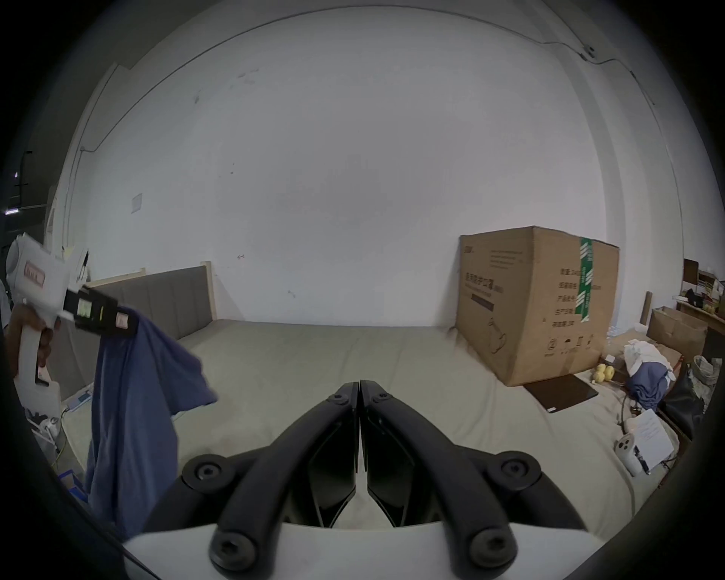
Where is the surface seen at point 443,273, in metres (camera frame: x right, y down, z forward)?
(0.431, -0.090, 1.098)

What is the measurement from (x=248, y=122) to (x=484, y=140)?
4.824ft

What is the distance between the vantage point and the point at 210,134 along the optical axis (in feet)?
3.26

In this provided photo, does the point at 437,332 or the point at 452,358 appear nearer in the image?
the point at 452,358

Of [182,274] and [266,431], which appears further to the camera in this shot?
[182,274]

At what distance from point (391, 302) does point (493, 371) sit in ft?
2.08

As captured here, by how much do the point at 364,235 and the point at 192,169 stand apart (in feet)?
4.45

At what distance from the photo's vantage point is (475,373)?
0.64 metres

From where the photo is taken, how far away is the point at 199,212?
3.636 ft

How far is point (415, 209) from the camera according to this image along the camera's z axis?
1043 millimetres

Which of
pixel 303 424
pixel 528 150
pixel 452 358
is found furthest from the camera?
pixel 528 150

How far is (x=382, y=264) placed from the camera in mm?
1110

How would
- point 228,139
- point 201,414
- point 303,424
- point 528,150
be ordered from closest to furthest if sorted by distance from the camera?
1. point 303,424
2. point 201,414
3. point 528,150
4. point 228,139

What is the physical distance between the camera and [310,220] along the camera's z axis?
1088 mm

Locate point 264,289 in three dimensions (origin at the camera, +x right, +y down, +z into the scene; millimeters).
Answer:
(-577, -10, 1176)

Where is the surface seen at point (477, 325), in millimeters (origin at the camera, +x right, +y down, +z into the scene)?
(495, 149, 835)

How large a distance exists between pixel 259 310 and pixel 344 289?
1.779 feet

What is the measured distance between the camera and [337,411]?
0.249 feet

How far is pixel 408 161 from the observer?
3.254ft

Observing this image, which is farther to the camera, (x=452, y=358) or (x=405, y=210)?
(x=405, y=210)

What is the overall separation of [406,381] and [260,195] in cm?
119.5

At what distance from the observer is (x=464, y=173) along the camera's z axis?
980 millimetres

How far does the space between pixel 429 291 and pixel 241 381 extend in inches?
38.12
